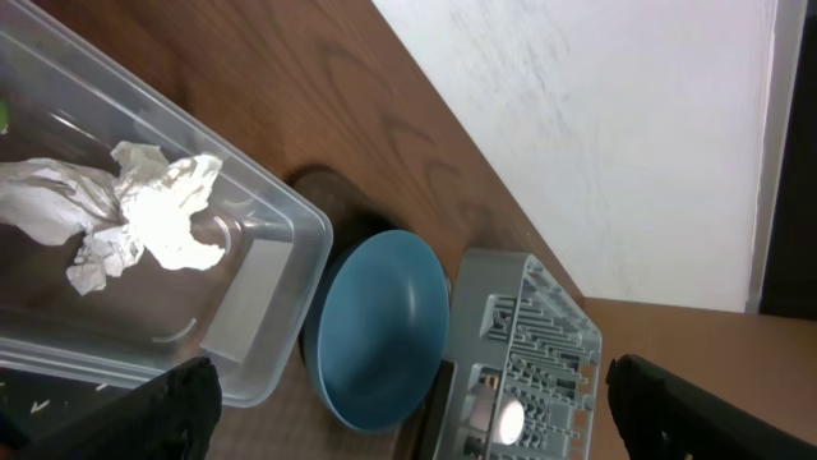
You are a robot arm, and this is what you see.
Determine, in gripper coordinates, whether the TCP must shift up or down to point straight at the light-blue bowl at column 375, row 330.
down

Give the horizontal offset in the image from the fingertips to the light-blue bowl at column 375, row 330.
left: 4.1 cm

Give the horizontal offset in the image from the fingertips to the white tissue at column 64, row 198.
left: 18.7 cm

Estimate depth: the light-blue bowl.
47.4 cm

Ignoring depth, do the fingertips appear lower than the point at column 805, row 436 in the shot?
no

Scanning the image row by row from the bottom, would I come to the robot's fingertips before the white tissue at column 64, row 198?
yes

